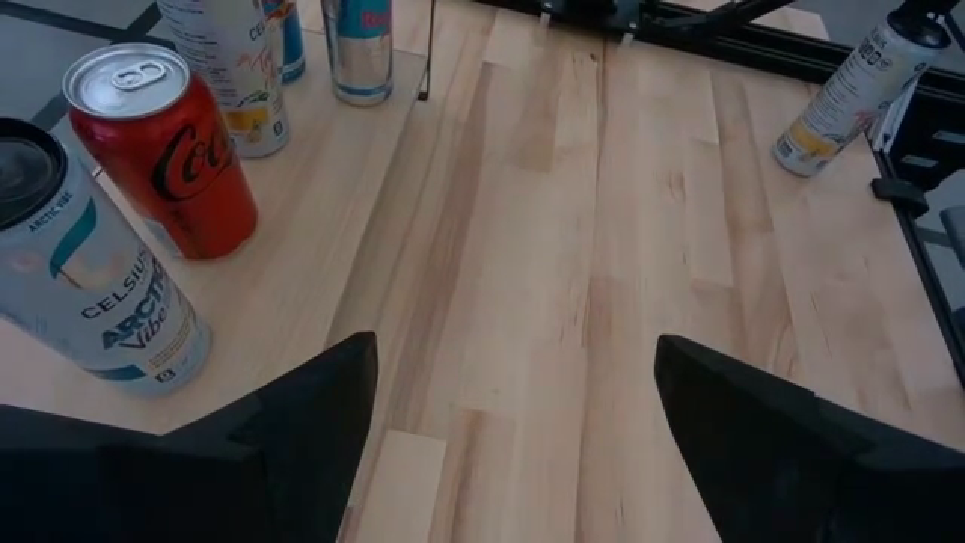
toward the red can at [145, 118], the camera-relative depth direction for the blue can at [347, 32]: closer
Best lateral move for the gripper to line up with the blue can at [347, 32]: left.
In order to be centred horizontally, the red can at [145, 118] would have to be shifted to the right.
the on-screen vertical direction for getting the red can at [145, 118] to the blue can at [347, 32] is up
